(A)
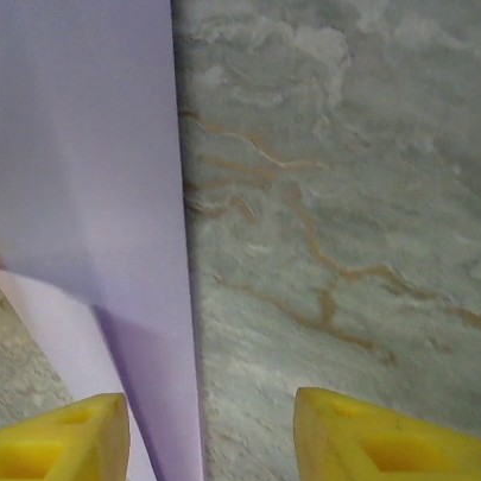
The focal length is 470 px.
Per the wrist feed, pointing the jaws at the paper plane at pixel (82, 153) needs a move up.
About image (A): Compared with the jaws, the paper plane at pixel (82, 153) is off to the left.
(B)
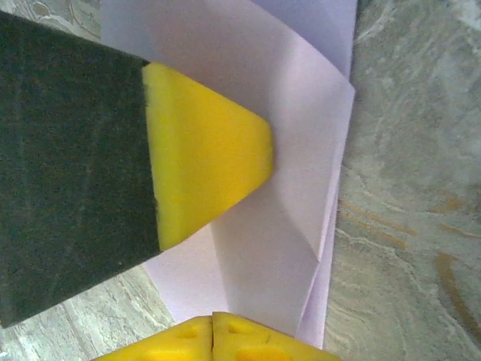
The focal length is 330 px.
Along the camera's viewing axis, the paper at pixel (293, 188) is 8.8 cm out.
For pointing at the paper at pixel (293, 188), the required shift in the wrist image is up.
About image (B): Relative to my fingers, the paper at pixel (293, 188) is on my right.
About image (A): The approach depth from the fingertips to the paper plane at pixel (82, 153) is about 7.3 cm.
